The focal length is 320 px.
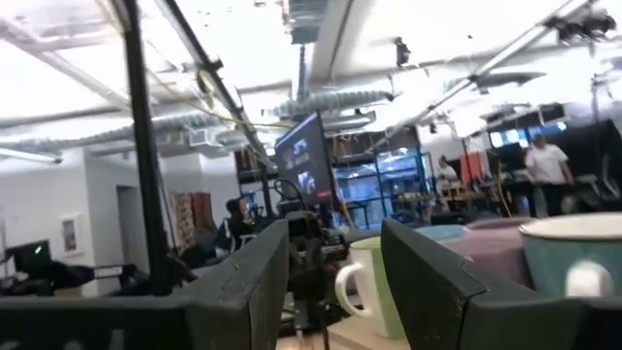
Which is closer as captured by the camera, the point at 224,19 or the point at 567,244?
the point at 567,244

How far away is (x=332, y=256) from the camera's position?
2.157 ft

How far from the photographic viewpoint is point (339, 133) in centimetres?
525.3

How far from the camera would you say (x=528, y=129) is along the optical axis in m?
4.731

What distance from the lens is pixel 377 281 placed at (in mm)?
345

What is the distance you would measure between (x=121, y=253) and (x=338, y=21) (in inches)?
171.04

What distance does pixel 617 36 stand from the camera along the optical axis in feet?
12.242

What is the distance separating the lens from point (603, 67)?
4.445 meters

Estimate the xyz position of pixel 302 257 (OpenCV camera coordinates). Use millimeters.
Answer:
(-11, 161, 636)

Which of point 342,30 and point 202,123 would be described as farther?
point 202,123

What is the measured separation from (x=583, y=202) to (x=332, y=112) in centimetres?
380.9

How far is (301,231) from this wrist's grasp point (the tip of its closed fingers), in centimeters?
56.3

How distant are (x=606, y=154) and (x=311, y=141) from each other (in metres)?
5.231

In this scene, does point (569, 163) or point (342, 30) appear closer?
point (342, 30)

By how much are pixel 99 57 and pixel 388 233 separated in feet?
12.378

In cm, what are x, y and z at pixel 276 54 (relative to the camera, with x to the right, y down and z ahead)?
(-34.6, -133.2, 342.8)

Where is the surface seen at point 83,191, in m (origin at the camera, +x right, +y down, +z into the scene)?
(-3.130, 0.193, 4.340)

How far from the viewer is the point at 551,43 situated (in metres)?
4.137

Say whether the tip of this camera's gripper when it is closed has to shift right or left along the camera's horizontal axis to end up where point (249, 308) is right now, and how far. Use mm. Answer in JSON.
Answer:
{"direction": "left", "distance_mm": 22}

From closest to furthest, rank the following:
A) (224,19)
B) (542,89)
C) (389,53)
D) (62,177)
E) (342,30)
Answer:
(224,19), (342,30), (389,53), (62,177), (542,89)

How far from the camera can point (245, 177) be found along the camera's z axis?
4.967 meters

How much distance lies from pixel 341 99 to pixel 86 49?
3.064 metres

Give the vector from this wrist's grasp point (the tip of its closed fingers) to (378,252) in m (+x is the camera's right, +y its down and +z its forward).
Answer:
(0.067, 0.065, 0.239)

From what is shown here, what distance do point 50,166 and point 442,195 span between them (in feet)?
18.883

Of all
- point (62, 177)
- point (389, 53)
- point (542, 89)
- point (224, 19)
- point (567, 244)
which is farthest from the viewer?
point (542, 89)

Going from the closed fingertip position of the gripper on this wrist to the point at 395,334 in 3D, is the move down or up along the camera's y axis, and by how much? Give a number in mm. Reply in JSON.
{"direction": "down", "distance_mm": 156}

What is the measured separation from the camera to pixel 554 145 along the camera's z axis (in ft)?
14.989
